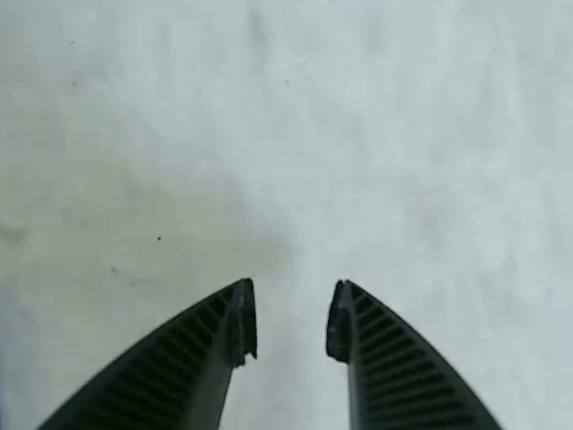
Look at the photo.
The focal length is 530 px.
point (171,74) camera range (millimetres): 139
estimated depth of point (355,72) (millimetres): 137
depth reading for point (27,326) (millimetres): 150
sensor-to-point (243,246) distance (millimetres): 145
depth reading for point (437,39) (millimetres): 135
